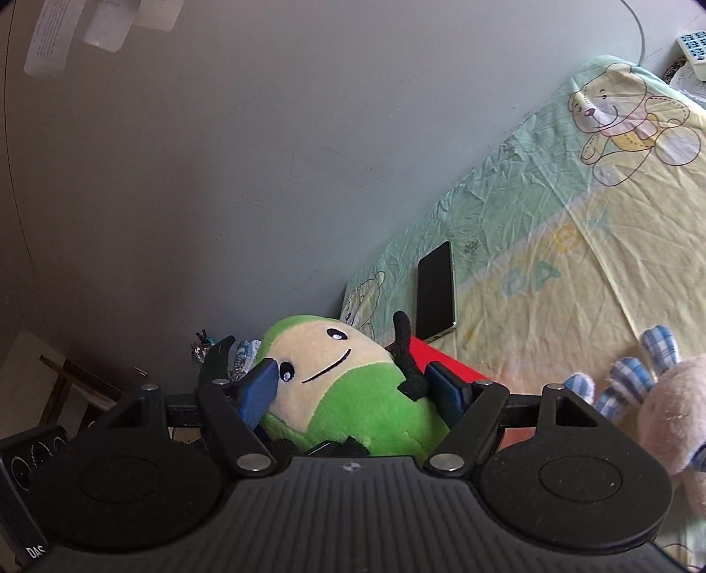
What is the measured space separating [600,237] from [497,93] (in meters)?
0.330

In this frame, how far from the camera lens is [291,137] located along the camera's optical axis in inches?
22.32

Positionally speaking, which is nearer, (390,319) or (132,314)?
(390,319)

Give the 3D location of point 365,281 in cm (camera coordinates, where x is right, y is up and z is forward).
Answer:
(2.6, 1.1, 73.0)

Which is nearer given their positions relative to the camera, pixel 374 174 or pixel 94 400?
pixel 374 174

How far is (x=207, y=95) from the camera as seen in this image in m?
0.505

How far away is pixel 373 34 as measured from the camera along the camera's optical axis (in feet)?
1.348

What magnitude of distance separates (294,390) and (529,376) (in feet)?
0.858

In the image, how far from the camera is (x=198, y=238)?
0.786 m

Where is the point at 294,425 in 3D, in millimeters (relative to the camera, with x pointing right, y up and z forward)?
(-21, -51, 111)

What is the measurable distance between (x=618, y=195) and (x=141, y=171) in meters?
0.902

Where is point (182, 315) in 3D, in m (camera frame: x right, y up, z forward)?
(-0.613, -0.103, 1.064)

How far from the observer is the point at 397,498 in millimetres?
48

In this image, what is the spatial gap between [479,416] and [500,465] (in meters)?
0.019

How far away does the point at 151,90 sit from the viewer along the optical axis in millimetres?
487

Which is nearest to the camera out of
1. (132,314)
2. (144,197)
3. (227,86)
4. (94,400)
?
(227,86)

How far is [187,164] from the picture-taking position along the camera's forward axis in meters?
0.624

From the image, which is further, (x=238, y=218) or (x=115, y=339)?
(x=115, y=339)

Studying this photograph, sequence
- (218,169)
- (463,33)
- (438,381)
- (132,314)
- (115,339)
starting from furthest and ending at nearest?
(115,339) > (132,314) > (218,169) > (463,33) > (438,381)

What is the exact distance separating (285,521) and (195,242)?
34.28 inches

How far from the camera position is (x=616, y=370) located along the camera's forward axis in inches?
7.39

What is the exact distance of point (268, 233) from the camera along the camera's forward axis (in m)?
0.749

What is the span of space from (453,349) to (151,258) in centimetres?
88.9
